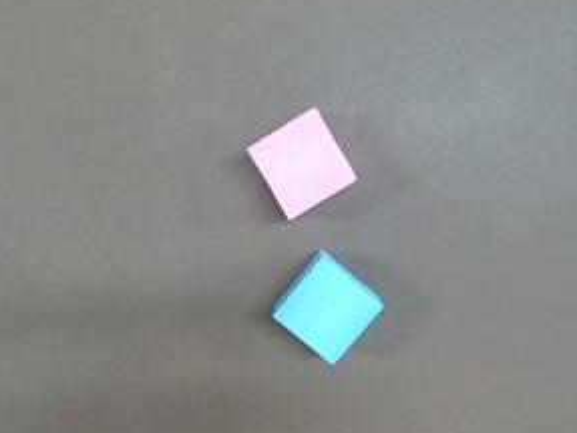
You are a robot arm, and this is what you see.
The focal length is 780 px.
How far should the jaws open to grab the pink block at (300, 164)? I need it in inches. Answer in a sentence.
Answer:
The true width of the pink block at (300, 164) is 2.3 inches.
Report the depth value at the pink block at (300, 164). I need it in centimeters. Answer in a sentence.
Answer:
The camera sees the pink block at (300, 164) at a depth of 57.2 centimeters.
